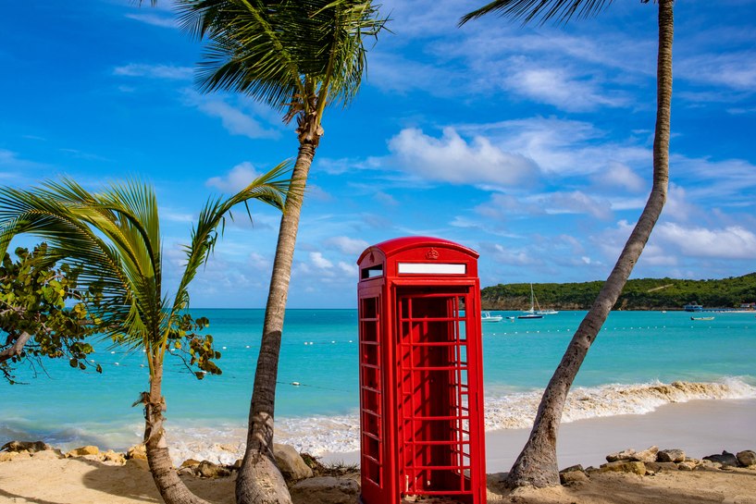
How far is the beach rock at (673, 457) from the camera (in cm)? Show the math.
Endpoints: (656, 455), (686, 456)
Physical size ~ 39.8 cm
Apparent size = sqrt((686 - 656)**2 + (456 - 455)**2) = 30 px
Focal length ~ 640 px
Depth = focal length * physical size / apparent size = 640 * 39.8 / 30 = 849.1 cm
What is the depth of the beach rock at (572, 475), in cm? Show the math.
Endpoints: (560, 481), (587, 474)
Physical size ~ 32.4 cm
Apparent size = sqrt((587 - 560)**2 + (481 - 474)**2) = 28 px
Depth = focal length * physical size / apparent size = 640 * 32.4 / 28 = 740.6 cm
